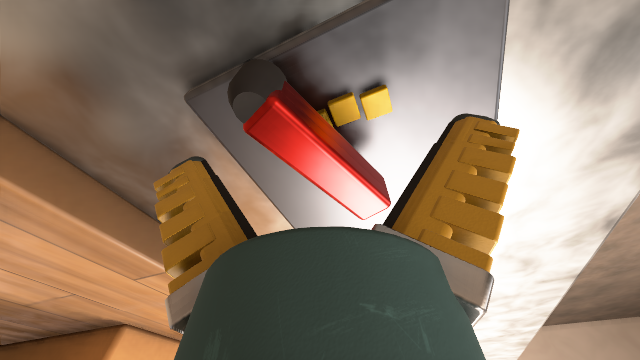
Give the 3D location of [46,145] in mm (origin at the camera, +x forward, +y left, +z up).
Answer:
(179, 211, 27)

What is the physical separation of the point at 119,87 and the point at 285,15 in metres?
0.117

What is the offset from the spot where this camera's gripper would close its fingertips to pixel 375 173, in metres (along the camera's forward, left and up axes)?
(0.028, -0.033, -0.005)

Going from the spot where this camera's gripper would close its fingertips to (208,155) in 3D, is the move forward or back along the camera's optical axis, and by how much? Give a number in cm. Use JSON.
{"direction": "forward", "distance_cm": 6.8}

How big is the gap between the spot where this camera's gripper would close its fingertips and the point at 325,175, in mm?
8

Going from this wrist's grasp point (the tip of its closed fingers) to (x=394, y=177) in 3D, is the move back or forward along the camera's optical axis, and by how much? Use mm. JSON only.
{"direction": "forward", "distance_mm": 66}

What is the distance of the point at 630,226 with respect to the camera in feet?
5.540

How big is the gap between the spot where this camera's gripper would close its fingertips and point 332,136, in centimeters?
1.5

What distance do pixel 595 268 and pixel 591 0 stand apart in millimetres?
3251

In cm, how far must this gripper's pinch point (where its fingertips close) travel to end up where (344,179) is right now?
1.5

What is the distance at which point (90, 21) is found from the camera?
12.5cm

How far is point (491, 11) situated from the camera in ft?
0.363

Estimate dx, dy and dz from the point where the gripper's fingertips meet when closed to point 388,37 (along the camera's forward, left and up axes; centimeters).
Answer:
(0.0, -3.3, 6.3)

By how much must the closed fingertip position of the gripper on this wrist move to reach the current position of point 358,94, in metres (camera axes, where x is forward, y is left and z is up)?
(0.020, -0.021, 0.042)

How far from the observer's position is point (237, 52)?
0.135 m

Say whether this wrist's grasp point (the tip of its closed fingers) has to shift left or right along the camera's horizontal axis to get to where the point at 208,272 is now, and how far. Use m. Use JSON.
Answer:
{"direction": "left", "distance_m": 0.028}

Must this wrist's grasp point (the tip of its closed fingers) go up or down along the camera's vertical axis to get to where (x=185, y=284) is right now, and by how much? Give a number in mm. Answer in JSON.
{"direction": "down", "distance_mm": 36}

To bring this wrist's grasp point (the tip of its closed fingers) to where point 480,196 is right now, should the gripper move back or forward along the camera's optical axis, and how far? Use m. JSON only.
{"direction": "back", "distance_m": 0.053}

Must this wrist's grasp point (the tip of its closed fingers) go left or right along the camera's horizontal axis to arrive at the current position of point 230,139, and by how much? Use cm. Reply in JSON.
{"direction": "left", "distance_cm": 6.4}

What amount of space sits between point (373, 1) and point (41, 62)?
19.4cm
